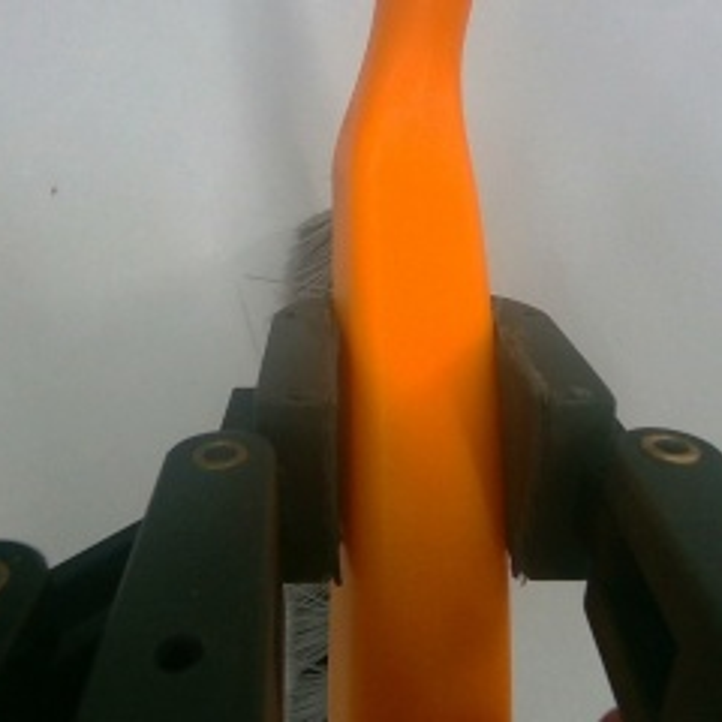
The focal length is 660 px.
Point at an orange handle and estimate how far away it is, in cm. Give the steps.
Pixel: (422, 594)
Opposite edges: (343, 361), (490, 358)
Size in the image = √((490 − 343)² + (361 − 358)²) = 147 px
Real size ≈ 2.0 cm
Distance from the camera = focal length × real size ÷ size in the image = 660 × 2.0 ÷ 147 = 9.0 cm
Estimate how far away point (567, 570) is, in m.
0.081
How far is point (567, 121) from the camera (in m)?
0.189
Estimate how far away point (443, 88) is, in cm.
8.4
